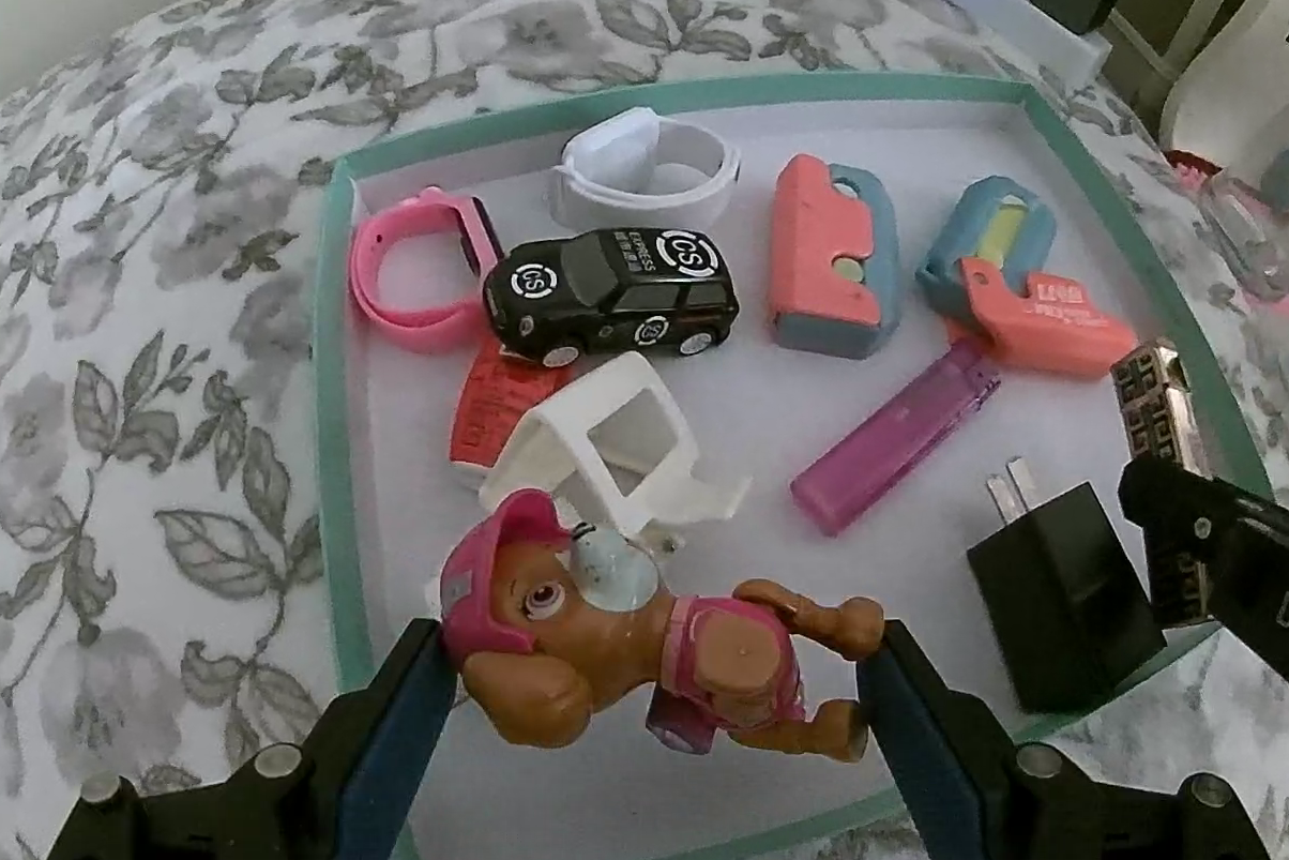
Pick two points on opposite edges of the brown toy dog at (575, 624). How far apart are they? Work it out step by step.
Real size ≈ 5.6 cm
Edge pixels: (443, 604), (794, 658)
Apparent size = √((794 - 443)² + (658 - 604)²) = 355 px
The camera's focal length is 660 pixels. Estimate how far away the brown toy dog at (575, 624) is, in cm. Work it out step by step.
Distance = focal length · real size / apparent size = 660 · 5.6 / 355 = 10.4 cm
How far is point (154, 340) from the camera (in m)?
0.202
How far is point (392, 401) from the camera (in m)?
0.190
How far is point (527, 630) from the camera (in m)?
0.097
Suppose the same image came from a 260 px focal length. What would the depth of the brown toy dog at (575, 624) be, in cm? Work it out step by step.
Distance = focal length · real size / apparent size = 260 · 5.6 / 355 = 4.1 cm
